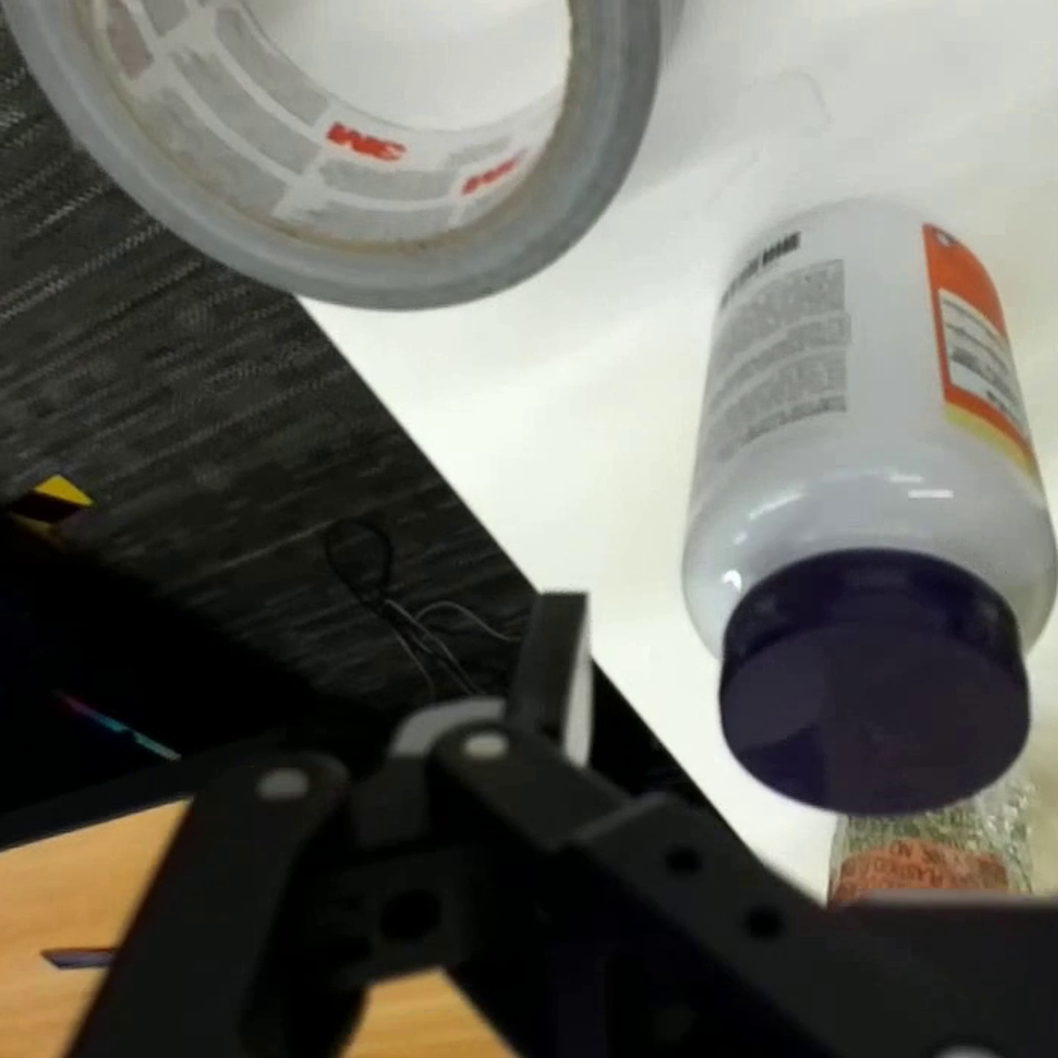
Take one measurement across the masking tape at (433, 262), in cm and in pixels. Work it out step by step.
Actual span ≈ 9.6 cm
Edges: (76, 138), (642, 138)
Apparent span = 642 − 76 = 566 px
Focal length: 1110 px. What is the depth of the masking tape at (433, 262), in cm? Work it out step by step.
Distance = focal length × actual span ÷ apparent span = 1110 × 9.6 ÷ 566 = 18.8 cm
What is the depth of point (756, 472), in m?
0.172
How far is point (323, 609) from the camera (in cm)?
147.9
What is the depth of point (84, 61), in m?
0.180
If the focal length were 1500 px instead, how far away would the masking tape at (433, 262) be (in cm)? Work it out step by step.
Distance = focal length × actual span ÷ apparent span = 1500 × 9.6 ÷ 566 = 25.4 cm
